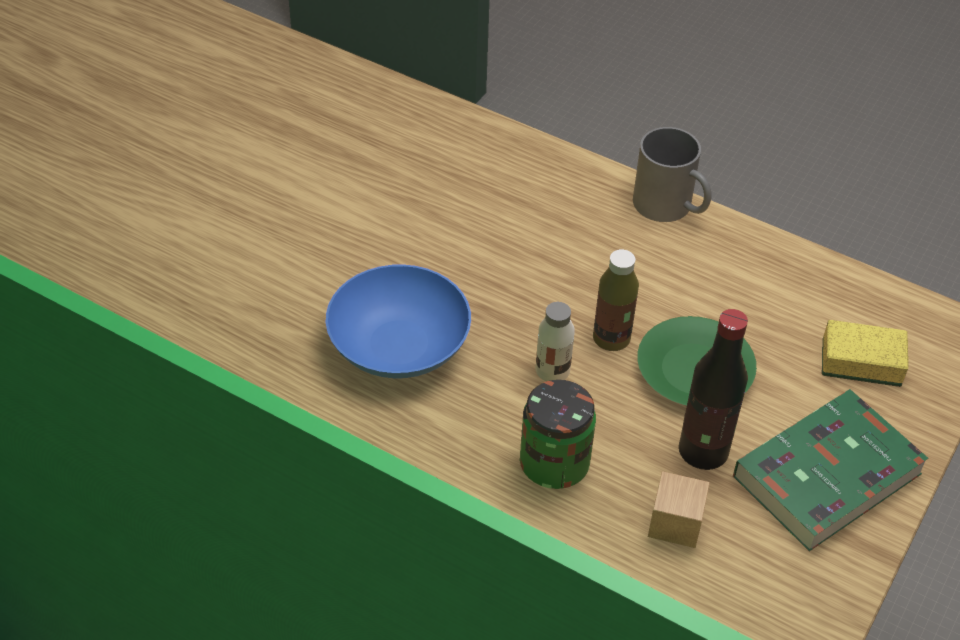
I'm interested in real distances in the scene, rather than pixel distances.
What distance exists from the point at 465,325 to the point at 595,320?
16.2 centimetres

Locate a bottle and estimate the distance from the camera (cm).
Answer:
(616,302), 177.0 cm

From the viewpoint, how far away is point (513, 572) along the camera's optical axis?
1328 millimetres

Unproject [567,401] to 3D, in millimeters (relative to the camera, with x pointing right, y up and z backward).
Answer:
(98, -91, -1642)

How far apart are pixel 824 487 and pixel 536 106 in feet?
6.71

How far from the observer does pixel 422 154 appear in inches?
81.58

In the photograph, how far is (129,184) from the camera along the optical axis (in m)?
2.02

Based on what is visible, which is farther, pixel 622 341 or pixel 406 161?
pixel 406 161

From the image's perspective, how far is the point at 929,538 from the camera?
2.76 meters

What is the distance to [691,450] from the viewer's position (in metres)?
1.70

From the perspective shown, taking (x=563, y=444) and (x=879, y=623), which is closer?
(x=563, y=444)

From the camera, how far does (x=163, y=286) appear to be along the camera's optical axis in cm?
189.2

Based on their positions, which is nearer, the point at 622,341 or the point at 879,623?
the point at 622,341

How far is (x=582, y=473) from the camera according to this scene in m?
1.69

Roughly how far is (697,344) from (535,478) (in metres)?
0.30

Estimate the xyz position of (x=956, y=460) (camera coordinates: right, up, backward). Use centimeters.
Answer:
(93.6, -27.6, -288.7)

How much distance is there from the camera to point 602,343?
1.83 m

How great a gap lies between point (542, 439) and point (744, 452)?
0.27 metres
